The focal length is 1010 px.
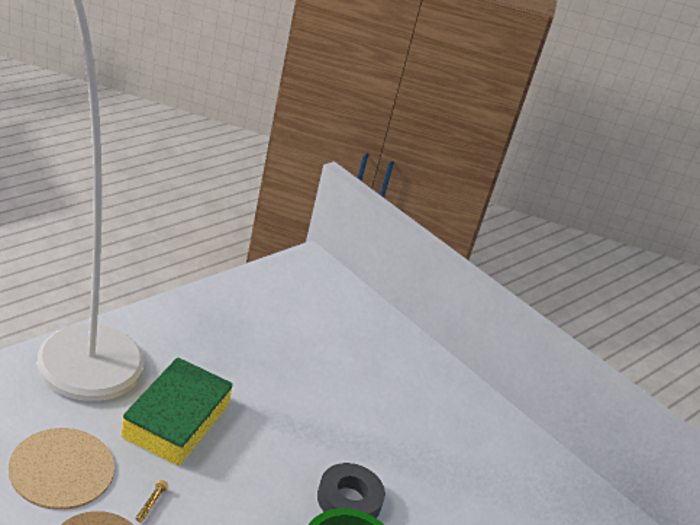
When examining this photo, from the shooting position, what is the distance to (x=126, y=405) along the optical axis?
1087mm

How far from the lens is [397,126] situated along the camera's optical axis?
225.3 centimetres

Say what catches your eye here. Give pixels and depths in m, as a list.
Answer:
- sponge (176, 411): 1.049 m

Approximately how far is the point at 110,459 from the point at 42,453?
2.71 inches

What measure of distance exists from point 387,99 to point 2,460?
4.661 feet

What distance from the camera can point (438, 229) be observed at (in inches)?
93.31

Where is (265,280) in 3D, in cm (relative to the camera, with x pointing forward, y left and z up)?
(132.1, 11.1, -2.4)

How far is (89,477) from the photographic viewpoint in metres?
0.992

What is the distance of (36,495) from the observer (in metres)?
0.960

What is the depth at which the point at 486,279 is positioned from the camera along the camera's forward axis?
1.220 m

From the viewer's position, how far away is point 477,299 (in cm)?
122.3

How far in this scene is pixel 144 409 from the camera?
1.041m

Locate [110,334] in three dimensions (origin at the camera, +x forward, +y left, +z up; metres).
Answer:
(1.146, 0.276, -0.083)
